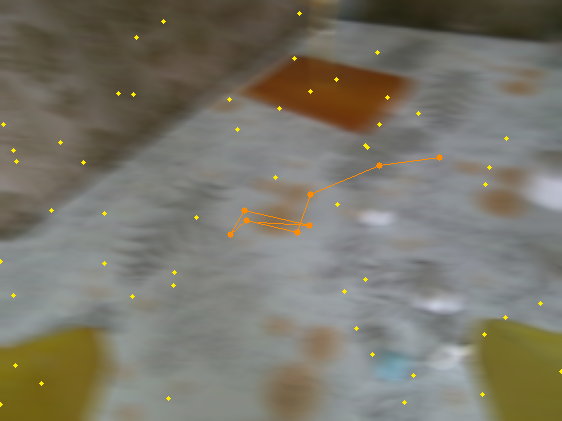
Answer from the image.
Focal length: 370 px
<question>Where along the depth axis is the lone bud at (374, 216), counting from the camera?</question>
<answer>35.1 centimeters or so.</answer>
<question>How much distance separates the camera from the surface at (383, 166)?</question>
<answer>Its depth is about 41.5 centimeters.</answer>
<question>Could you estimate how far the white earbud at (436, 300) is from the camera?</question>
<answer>Somewhere near 28.5 centimeters.</answer>
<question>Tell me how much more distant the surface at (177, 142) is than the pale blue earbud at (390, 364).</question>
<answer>That's about 27.0 centimeters.</answer>
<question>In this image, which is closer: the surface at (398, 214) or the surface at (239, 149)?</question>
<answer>It's the surface at (398, 214).</answer>
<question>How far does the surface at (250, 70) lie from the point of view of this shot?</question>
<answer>Around 66.7 centimeters.</answer>
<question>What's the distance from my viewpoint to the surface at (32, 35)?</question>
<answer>Estimated at 40.6 centimeters.</answer>
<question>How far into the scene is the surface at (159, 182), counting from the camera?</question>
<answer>Its depth is about 46.8 centimeters.</answer>
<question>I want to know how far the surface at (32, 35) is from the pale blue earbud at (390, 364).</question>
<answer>It's about 49.4 centimeters.</answer>
